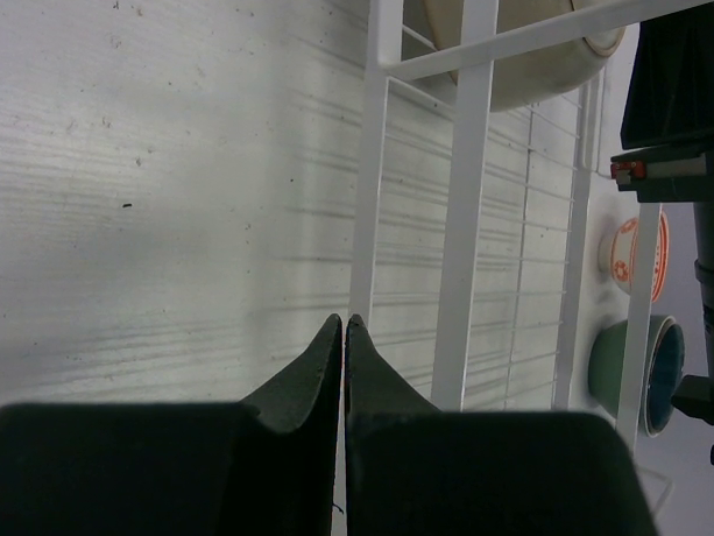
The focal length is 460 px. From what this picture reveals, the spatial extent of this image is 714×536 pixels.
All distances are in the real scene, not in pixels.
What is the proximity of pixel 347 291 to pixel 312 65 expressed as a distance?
125 mm

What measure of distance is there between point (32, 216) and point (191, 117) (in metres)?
0.073

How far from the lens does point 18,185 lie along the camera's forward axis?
157 millimetres

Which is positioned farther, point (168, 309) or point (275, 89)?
point (275, 89)

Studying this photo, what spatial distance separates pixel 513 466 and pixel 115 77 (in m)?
0.197

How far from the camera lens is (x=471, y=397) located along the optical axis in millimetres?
378

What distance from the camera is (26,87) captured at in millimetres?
156

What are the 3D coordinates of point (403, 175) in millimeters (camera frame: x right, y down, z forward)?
(30, -60, 294)

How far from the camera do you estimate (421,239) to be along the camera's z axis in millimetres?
312

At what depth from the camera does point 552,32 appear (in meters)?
0.140

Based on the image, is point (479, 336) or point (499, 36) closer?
point (499, 36)

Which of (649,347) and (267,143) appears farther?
(649,347)

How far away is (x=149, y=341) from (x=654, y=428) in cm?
62.7

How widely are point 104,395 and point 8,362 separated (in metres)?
0.035

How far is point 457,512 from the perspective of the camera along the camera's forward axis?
0.030 metres

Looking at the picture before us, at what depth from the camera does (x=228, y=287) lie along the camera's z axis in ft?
0.708

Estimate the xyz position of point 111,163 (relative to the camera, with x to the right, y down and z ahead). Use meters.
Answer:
(-0.095, -0.040, 0.176)

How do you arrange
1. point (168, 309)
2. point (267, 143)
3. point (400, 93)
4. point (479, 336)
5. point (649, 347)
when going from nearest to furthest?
1. point (168, 309)
2. point (267, 143)
3. point (400, 93)
4. point (479, 336)
5. point (649, 347)

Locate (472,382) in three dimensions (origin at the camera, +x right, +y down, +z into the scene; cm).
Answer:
(9.7, 9.6, 37.7)

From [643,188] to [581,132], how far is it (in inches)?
8.28

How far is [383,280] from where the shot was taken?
29.0 cm

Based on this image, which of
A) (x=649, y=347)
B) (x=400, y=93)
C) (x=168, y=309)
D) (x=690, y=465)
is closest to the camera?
(x=168, y=309)

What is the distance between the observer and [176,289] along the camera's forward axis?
0.652 ft
